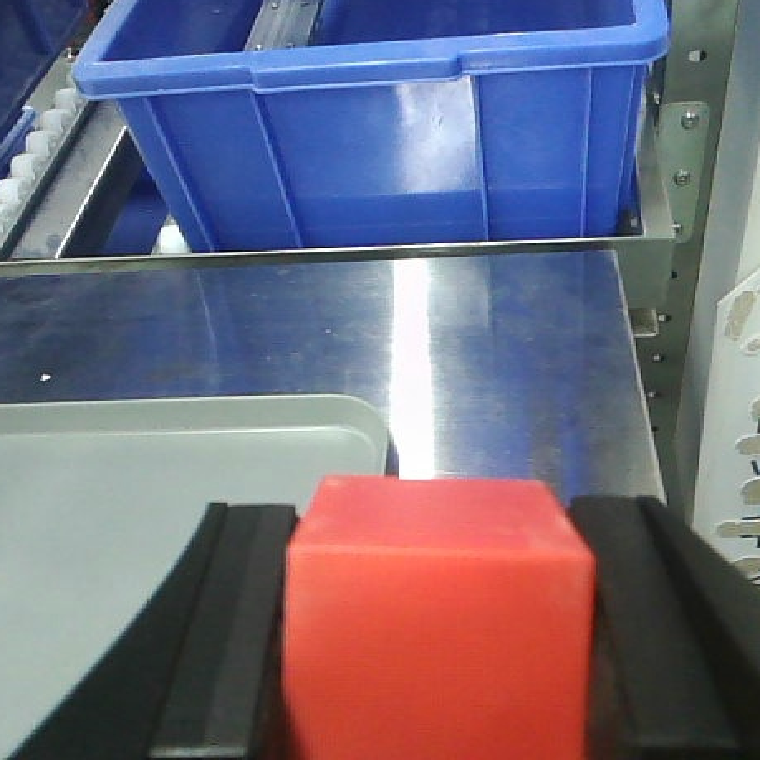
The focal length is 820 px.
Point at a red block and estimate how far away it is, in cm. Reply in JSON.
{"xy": [432, 618], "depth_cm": 8.9}
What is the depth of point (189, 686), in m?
0.08
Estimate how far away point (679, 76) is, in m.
0.64
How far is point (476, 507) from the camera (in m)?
0.10
